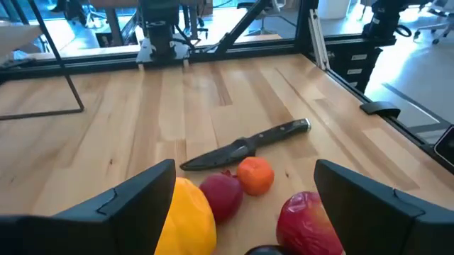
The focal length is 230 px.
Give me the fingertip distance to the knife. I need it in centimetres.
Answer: 19.7 centimetres
